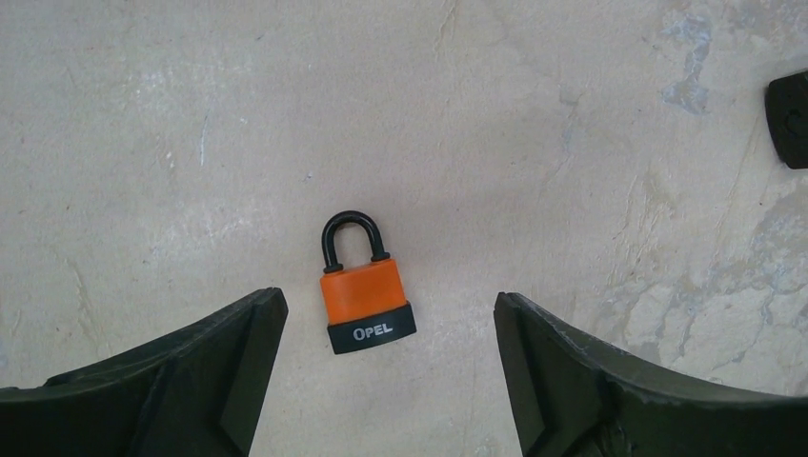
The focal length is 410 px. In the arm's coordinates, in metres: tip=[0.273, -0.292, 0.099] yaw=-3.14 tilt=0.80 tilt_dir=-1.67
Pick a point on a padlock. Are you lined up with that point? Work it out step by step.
Padlock: pixel (365, 290)
Where the gripper would land if it went straight down: (379, 272)
Offset right in the picture ≈ -0.008 m
Offset up in the picture ≈ -0.009 m
Picture right, in the arm's axes = (cos(yaw), sin(yaw)) = (cos(-3.14), sin(-3.14)) = (-1.000, -0.002)
Picture up, in the arm's axes = (-sin(yaw), cos(yaw)) = (0.002, -1.000)
Move = offset right × picture right + offset up × picture up = -0.008 × (-1.000, -0.002) + (-0.009) × (0.002, -1.000) = (0.008, 0.009) m
Target = tip + move = (0.273, -0.292) + (0.008, 0.009) = (0.281, -0.283) m
Distance to move = √(0.008² + 0.009²) = 0.012 m
Lined up (within 0.02 m)? 0.012 < 0.02, so yes
